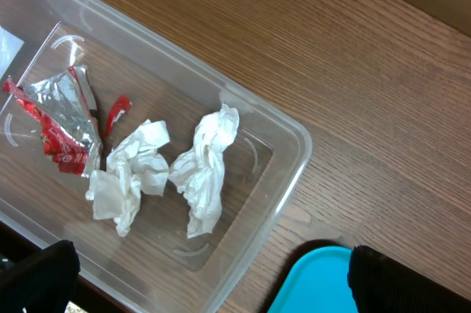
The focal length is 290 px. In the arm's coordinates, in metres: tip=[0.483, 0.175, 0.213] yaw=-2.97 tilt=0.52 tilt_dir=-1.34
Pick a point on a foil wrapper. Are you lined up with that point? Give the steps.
Foil wrapper: at (56, 99)
Where the gripper would land: (220, 202)
Offset right in the picture ~ -0.179 m
Offset up in the picture ~ 0.107 m
Picture right, in the arm's axes = (cos(yaw), sin(yaw)) = (cos(-2.97), sin(-2.97)) = (-0.985, -0.171)
Picture up, in the arm's axes = (-sin(yaw), cos(yaw)) = (0.171, -0.985)
Move = offset right * picture right + offset up * picture up = -0.179 * (-0.985, -0.171) + 0.107 * (0.171, -0.985) = (0.195, -0.075) m
Target = tip + move = (0.483, 0.175) + (0.195, -0.075) = (0.678, 0.100) m
Length of the move = sqrt(0.195**2 + (-0.075)**2) = 0.209 m
Lined up (within 0.02 m)? 0.209 >= 0.02, so no
